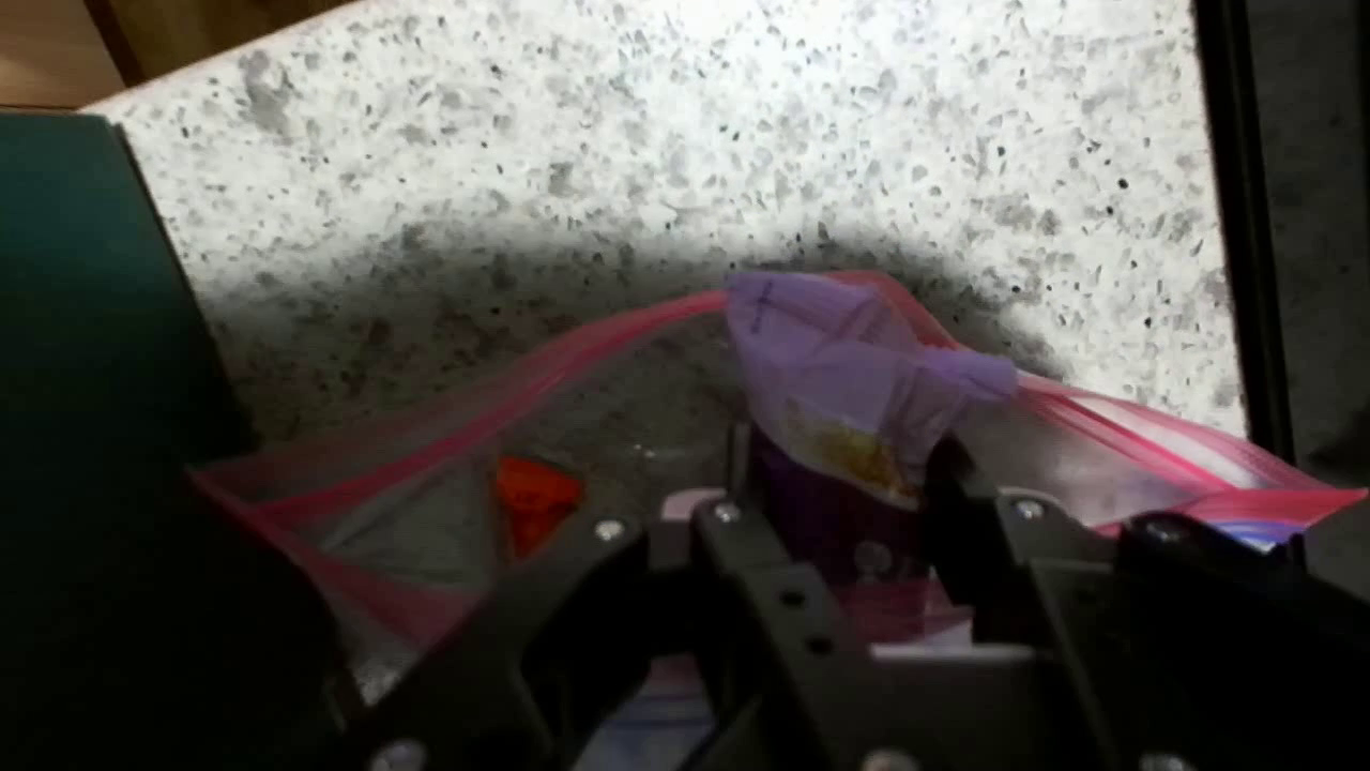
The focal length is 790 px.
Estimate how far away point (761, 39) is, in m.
0.198
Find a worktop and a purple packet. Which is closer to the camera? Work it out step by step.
Worktop: at (685, 151), depth ≈ 20.7 cm
Purple packet: at (824, 353), depth ≈ 14.8 cm
Depths: 14.8 < 20.7
Closer: purple packet
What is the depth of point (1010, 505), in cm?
12.9
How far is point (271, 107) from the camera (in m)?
0.211
